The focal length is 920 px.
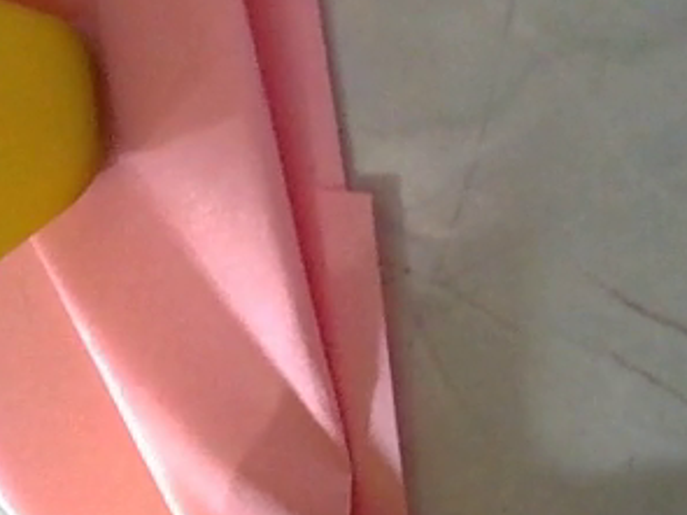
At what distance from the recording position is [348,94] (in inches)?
2.70

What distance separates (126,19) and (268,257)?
0.92 inches

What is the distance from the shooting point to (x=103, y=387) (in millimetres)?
97

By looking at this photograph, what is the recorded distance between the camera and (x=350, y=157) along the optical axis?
0.232ft

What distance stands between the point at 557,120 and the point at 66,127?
0.128ft

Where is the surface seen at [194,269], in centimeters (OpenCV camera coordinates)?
(-1.3, 0.1, 8.1)

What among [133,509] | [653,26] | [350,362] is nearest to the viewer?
[653,26]

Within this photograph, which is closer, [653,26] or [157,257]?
[653,26]

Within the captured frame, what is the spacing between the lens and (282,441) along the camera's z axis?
0.271ft

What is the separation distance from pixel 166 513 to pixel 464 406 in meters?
0.042

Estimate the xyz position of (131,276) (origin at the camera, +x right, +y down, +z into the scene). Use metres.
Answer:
(-0.020, 0.002, 0.086)

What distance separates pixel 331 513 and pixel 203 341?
19 millimetres

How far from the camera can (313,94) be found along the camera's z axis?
0.070 m

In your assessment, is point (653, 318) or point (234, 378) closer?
point (653, 318)

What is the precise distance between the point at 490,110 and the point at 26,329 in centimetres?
6.2

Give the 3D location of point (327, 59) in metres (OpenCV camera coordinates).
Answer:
(-0.001, -0.015, 0.068)

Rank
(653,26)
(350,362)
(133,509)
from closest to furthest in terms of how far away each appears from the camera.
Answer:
1. (653,26)
2. (350,362)
3. (133,509)

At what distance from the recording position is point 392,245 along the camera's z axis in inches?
2.82

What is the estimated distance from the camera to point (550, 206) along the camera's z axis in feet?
0.209

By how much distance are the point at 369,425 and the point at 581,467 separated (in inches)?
0.68

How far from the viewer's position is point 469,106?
64 mm

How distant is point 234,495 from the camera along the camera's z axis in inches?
3.47
